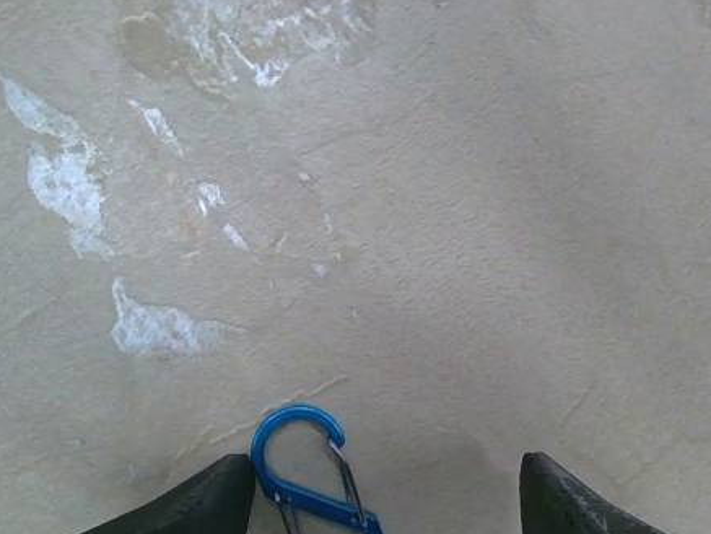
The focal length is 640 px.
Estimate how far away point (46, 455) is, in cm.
14.3
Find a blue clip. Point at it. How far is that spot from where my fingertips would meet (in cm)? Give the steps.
Where the fingertips would meet: at (384, 468), depth ≈ 14.8 cm
Blue clip: at (293, 498), depth ≈ 15.2 cm
Ahead = object depth - fingertip depth = 15.2 - 14.8 = 0.4 cm
Right of the fingertips ≈ -2.2 cm
Down from the fingertips ≈ 0.8 cm
Distance = √(ahead² + right² + down²) = √(0.4² + (-2.2)² + 0.8²) = 2.4 cm
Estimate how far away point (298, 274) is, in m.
0.15
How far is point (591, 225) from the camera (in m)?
0.17
